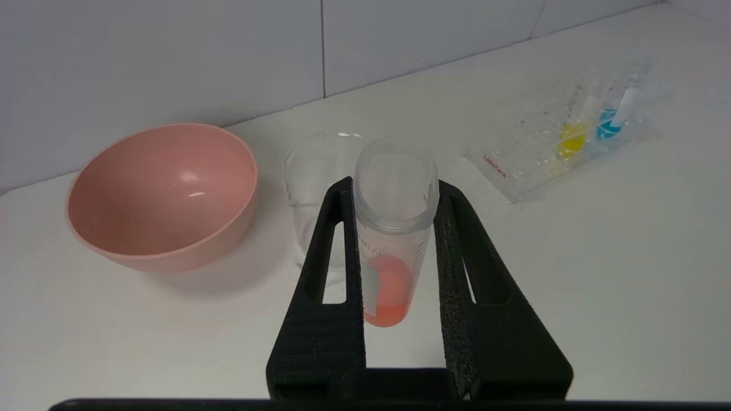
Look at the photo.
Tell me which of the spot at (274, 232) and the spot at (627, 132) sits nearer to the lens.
the spot at (274, 232)
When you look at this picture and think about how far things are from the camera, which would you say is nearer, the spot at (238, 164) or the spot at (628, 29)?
the spot at (238, 164)
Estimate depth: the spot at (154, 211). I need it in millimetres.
360 mm
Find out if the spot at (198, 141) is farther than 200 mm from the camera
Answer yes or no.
yes
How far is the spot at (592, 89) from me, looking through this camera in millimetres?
468 mm
